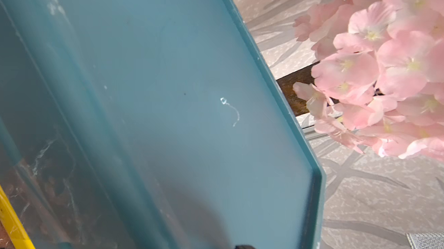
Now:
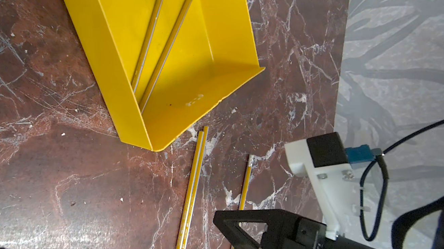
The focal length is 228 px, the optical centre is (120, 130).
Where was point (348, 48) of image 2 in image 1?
hidden
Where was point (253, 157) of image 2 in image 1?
out of view
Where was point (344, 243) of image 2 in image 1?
moved
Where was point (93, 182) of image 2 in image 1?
out of view
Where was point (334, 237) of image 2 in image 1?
out of view
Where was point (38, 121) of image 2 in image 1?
out of view
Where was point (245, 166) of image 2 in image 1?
out of view
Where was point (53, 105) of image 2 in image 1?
out of view
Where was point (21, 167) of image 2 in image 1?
out of view
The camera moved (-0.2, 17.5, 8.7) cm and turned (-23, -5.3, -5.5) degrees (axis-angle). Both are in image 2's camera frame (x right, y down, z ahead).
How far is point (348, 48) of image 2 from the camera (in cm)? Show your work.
In image 1: hidden, so can't triangulate
Depth ≈ 61.3 cm
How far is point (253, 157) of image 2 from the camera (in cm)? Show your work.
In image 1: out of view, so can't triangulate
Depth ≈ 38.8 cm
